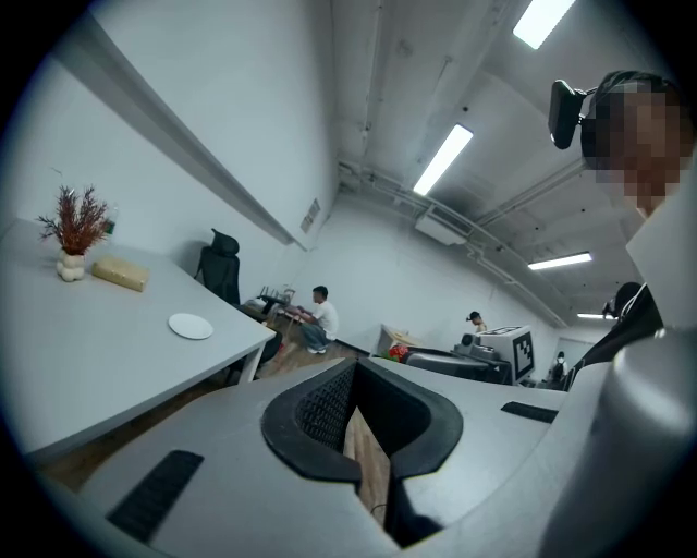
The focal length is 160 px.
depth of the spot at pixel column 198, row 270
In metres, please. 0.913 m
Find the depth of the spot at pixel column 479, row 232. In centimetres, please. 279.6 cm
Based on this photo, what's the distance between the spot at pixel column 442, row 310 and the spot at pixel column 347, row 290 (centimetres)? 206.9 cm
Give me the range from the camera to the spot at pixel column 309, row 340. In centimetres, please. 227.4 cm
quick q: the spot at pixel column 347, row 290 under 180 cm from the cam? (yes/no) No
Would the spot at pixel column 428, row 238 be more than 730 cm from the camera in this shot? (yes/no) No
